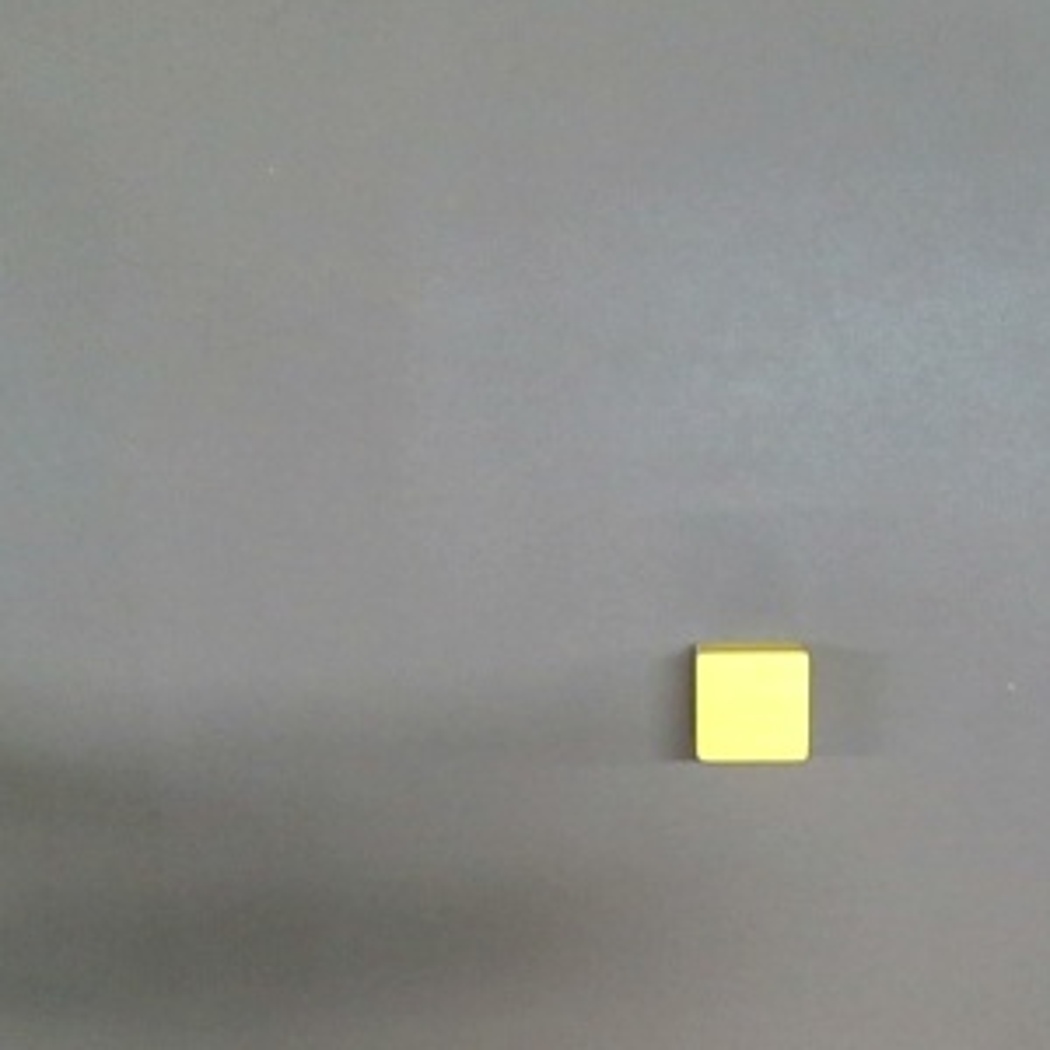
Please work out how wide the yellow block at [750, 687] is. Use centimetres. 5 centimeters.
